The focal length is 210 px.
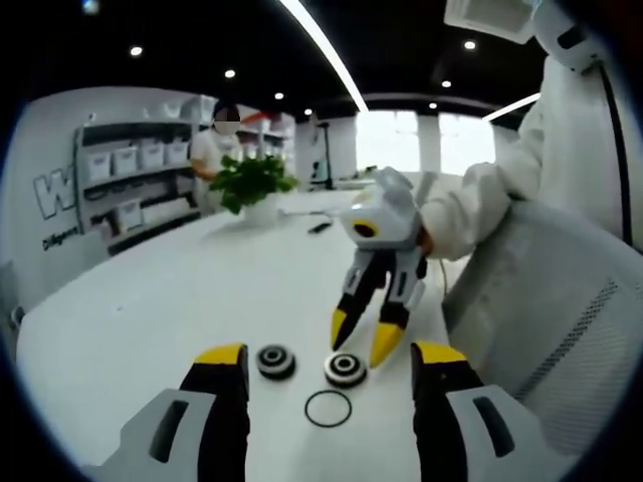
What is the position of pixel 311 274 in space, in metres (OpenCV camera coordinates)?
(-0.028, 0.055, 0.422)

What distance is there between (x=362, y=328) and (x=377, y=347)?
81 millimetres

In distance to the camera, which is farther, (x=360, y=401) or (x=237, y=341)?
(x=237, y=341)

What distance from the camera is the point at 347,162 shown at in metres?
4.939

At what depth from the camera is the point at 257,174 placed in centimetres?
72.9

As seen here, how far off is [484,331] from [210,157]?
165.1 centimetres

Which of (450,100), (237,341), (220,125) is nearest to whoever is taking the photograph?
(237,341)

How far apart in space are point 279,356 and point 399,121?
215.80 inches

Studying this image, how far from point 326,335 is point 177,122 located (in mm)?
2541

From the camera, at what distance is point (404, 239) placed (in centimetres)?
20.2

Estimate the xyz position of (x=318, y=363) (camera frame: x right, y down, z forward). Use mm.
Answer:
(-8, 131, 215)

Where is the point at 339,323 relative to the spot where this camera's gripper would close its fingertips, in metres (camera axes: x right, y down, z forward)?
(0.011, 0.028, 0.114)

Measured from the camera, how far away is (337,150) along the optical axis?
4.924 meters

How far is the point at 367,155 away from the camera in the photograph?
186.93 inches

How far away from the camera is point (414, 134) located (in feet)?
14.052

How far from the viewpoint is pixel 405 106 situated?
4079 millimetres

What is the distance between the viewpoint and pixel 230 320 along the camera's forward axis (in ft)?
0.944

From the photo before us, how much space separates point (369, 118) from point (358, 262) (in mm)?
5382

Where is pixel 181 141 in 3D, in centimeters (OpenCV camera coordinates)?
(-189.9, -138.8, 207.3)

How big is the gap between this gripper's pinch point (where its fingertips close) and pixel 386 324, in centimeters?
9.4

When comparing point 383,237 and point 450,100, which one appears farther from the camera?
point 450,100

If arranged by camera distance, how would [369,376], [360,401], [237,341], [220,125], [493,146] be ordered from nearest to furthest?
[360,401], [369,376], [237,341], [220,125], [493,146]

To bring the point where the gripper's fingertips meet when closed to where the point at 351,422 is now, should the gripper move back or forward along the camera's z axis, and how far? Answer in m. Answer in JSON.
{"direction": "forward", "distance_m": 0.026}

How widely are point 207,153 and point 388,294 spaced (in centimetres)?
154.4

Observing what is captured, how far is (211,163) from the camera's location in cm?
127.7

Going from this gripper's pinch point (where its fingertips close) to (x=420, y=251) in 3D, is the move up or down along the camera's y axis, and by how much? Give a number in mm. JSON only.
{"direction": "up", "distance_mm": 54}
